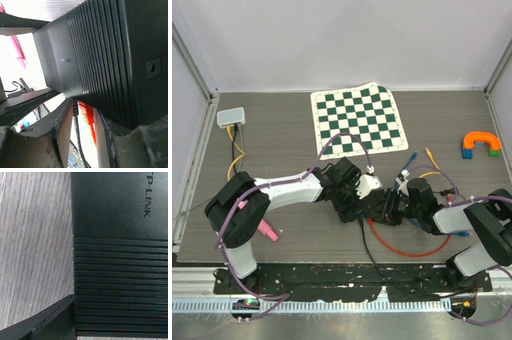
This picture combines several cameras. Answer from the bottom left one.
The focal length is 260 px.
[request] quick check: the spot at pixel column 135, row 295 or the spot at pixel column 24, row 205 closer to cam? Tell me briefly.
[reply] That would be the spot at pixel column 135, row 295.
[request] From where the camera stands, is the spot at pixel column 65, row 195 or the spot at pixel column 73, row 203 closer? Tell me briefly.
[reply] The spot at pixel column 73, row 203 is closest.
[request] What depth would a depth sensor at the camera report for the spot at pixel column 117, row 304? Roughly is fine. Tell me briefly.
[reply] Around 5 inches.
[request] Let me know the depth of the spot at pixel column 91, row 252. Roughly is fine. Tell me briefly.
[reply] Roughly 5 inches from the viewpoint.
